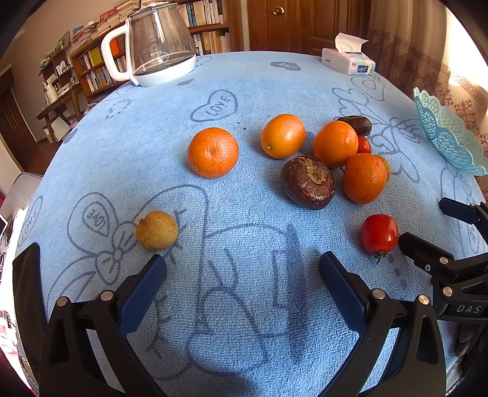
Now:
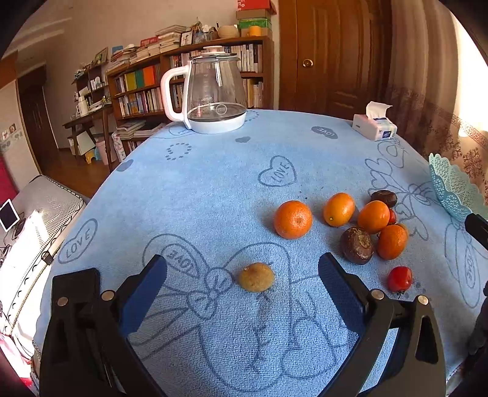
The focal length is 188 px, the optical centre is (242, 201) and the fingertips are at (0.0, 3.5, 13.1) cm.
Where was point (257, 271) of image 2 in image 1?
[148, 222]
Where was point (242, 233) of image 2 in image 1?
[158, 178]
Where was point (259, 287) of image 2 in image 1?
[152, 243]
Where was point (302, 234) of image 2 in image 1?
[224, 170]
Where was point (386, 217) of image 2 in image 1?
[353, 142]
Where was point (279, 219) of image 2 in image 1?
[190, 153]
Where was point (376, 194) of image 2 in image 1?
[342, 119]
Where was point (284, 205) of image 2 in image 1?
[196, 135]
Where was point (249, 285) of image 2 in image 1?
[143, 242]
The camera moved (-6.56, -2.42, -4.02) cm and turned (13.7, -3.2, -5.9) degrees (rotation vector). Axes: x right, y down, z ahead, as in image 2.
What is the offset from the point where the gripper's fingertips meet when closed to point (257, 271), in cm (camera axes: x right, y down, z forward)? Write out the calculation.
In image 1: (148, 222)
Lens distortion: too large to triangulate
Estimated depth ≈ 14.2 cm
Right of the camera ≈ 1.2 cm
Down from the camera ≈ 5.6 cm
Offset = (right, down, depth) - fingertips = (1.2, 5.6, 14.2) - (0.0, 3.5, 13.1) = (1.2, 2.1, 1.1) cm
Is that point where the fingertips would close? no
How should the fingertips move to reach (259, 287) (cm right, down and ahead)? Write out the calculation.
In image 1: (152, 243)
Lens distortion: too large to triangulate
Estimated depth ≈ 13.8 cm
Right of the camera ≈ 1.3 cm
Down from the camera ≈ 6.8 cm
Offset = (right, down, depth) - fingertips = (1.3, 6.8, 13.8) - (0.0, 3.5, 13.1) = (1.3, 3.3, 0.7) cm
Is that point where the fingertips would close? no
